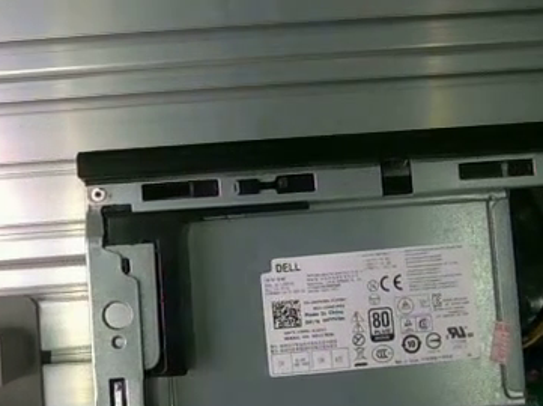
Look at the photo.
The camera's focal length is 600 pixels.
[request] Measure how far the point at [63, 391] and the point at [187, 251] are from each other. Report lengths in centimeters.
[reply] Between the point at [63, 391] and the point at [187, 251], the distance is 19.7 cm.
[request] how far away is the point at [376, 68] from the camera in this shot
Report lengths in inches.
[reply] The point at [376, 68] appears at a camera distance of 15.6 in.
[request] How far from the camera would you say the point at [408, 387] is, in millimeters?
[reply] The point at [408, 387] lies at roughly 217 mm from the camera.
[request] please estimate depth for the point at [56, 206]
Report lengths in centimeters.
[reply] The depth of the point at [56, 206] is 36.5 cm.
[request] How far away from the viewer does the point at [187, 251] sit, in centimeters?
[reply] The estimated depth of the point at [187, 251] from the camera is 21.2 cm.
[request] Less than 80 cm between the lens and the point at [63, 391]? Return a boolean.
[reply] true
